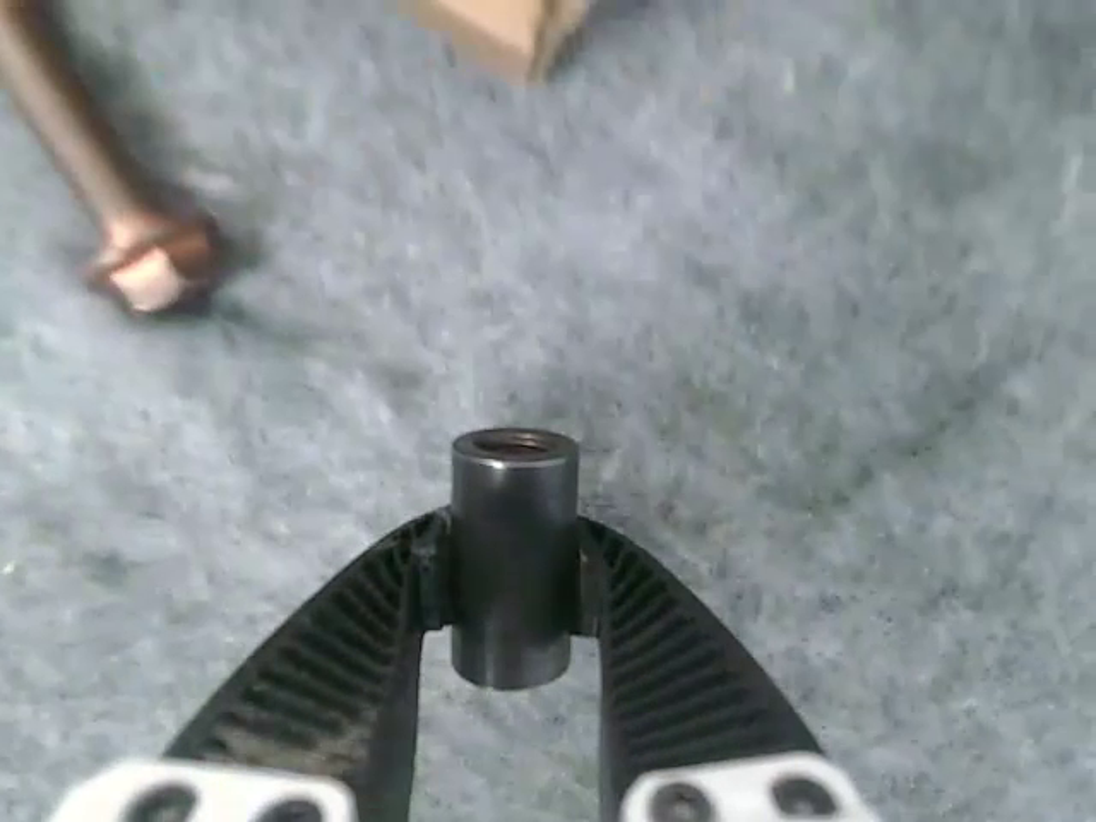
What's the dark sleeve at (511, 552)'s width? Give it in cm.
1.9 centimeters
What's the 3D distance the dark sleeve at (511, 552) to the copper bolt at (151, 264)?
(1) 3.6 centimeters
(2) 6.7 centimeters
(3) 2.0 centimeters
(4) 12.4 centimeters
2
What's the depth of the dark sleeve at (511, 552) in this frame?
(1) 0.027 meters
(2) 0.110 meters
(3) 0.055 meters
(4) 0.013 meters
2
